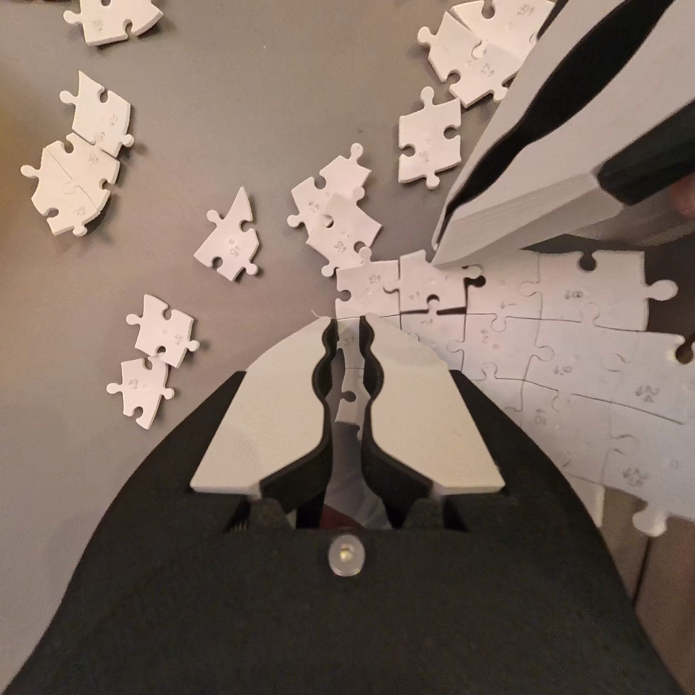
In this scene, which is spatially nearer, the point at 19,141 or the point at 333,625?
the point at 333,625

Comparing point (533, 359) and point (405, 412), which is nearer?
point (405, 412)

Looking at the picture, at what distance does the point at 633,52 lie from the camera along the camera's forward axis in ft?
0.24

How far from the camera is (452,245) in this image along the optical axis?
0.360ft

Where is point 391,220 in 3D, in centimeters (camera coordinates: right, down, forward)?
(2.0, -5.9, 14.0)

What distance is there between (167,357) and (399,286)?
120mm

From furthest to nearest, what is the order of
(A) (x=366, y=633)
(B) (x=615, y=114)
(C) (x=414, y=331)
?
(C) (x=414, y=331) → (B) (x=615, y=114) → (A) (x=366, y=633)

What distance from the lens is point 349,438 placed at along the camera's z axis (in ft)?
0.50

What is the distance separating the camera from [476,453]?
7.0cm

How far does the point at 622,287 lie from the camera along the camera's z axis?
0.10 m

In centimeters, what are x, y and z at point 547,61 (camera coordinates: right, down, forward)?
(5.5, -7.8, 8.2)

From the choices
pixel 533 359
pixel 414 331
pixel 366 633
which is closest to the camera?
pixel 366 633

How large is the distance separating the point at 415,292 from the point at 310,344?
0.06 metres

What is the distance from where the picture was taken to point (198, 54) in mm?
141

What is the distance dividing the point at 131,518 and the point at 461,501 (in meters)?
0.06

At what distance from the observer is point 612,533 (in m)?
0.16

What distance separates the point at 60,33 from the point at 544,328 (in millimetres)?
261

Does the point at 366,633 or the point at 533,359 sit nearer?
the point at 366,633

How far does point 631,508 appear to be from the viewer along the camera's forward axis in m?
0.16

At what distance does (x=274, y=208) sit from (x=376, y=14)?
0.09m

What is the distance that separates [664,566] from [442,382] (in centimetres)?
18.9

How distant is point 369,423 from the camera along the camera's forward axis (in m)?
0.08

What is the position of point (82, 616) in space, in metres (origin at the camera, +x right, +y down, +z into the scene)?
(-0.040, 0.040, 0.046)
